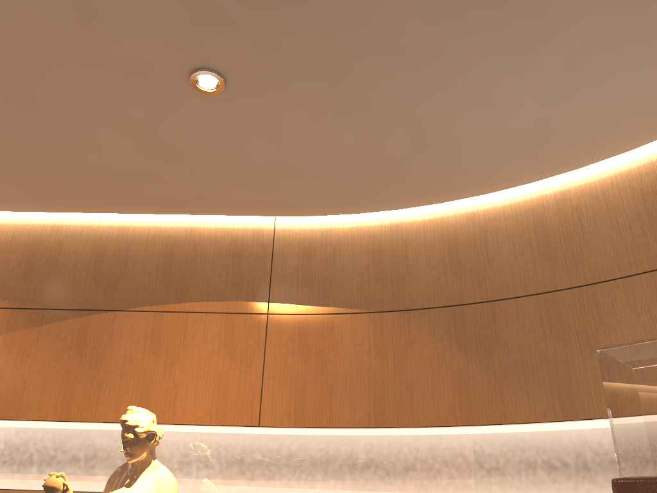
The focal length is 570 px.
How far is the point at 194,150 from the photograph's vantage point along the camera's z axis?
3426 millimetres

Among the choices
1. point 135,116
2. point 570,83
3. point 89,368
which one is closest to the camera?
point 570,83

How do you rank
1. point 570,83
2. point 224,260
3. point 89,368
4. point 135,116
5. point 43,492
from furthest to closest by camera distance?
point 224,260 > point 89,368 > point 43,492 > point 135,116 > point 570,83

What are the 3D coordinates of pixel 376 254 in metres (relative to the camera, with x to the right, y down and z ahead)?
(0.34, 0.06, 4.00)

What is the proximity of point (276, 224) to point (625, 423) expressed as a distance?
267 cm

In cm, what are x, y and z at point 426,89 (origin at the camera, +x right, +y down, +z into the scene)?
(50, -80, 289)

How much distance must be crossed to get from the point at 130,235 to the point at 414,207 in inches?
81.9

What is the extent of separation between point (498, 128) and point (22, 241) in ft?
11.2

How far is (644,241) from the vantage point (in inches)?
125

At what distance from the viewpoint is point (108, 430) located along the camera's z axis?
3.58m

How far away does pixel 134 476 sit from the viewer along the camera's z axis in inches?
113

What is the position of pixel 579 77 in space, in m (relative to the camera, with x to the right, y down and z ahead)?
(1.23, -0.83, 2.79)

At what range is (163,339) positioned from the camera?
3.84 meters

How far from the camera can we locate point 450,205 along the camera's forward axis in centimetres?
397

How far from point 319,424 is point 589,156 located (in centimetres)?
231

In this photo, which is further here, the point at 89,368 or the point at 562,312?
the point at 89,368

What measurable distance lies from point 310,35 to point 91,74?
1147 millimetres

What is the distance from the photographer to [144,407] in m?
3.64

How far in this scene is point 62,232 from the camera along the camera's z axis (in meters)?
4.21

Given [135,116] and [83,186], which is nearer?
[135,116]

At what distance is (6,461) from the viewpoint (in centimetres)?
351

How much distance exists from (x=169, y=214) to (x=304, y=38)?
1994mm
